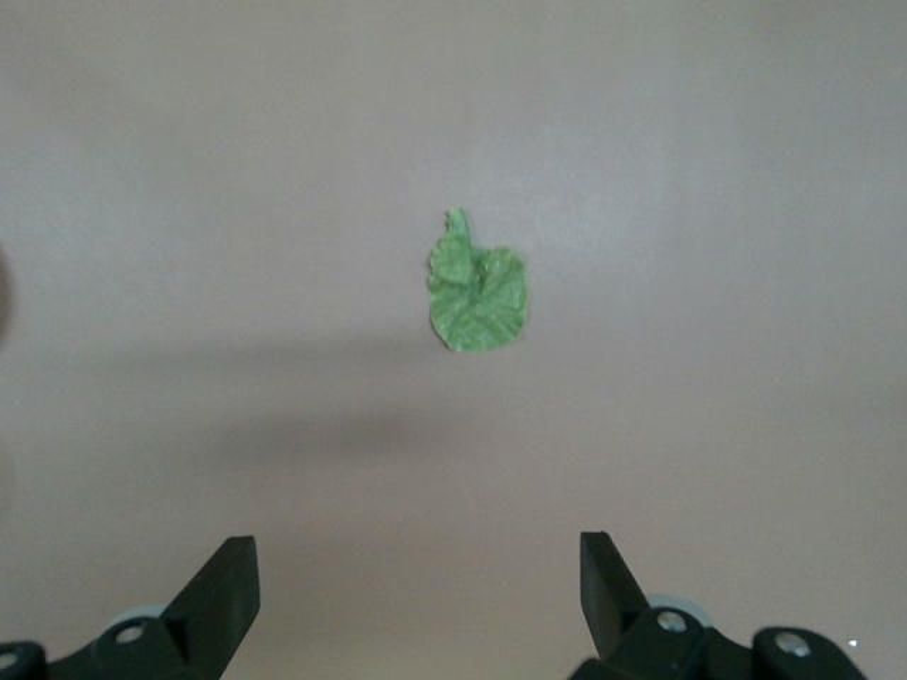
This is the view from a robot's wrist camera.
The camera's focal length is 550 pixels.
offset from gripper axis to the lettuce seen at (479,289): 1.5 inches right and 2.6 inches up.
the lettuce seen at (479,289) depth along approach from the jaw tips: 16.3 inches.
